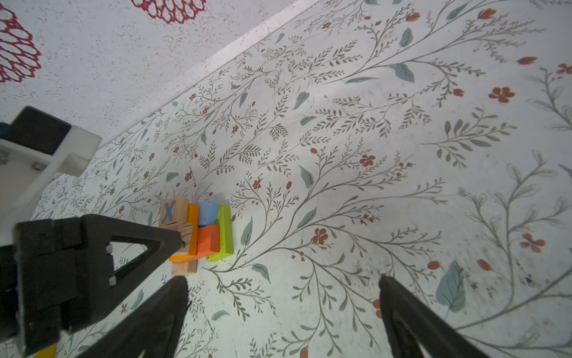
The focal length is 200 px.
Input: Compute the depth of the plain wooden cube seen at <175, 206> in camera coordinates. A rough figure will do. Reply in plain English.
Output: From the lens, the plain wooden cube seen at <175, 206> is about 9 inches away.
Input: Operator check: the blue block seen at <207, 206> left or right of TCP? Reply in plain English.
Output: From the hand's current position, the blue block seen at <207, 206> is to the left.
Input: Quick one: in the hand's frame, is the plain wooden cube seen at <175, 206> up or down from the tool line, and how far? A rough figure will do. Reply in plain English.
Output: The up/down offset of the plain wooden cube seen at <175, 206> from the tool axis, in the tool frame, is 2 inches down.
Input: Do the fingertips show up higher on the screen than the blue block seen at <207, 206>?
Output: No.
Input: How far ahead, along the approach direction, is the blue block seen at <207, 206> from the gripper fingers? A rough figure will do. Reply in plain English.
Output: Ignoring sideways offset, the blue block seen at <207, 206> is ahead of the fingertips along the gripper's pointing direction by 6 inches.
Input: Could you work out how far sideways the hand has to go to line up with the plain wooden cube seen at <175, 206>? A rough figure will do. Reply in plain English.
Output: The side offset from the fingertips to the plain wooden cube seen at <175, 206> works out to 5 inches to the left.
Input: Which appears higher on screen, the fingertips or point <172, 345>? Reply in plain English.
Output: The fingertips are higher in the image.
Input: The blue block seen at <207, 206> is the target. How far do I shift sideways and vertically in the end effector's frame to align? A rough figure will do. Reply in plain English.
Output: The in-plane displacement from the gripper axis to the blue block seen at <207, 206> amounts to 4 inches to the left and 2 inches down.
